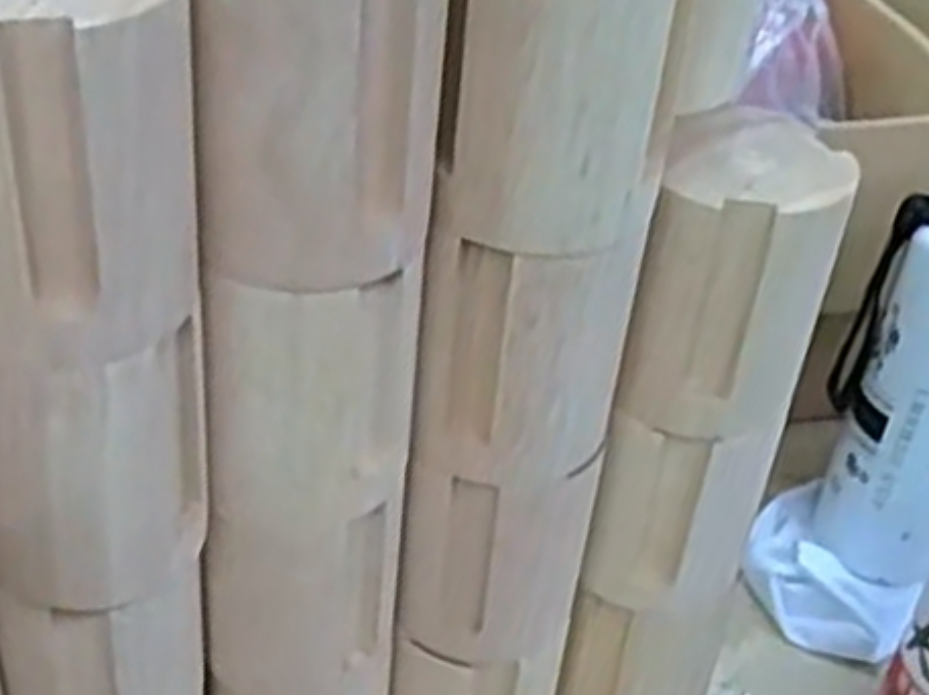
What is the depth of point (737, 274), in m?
0.457
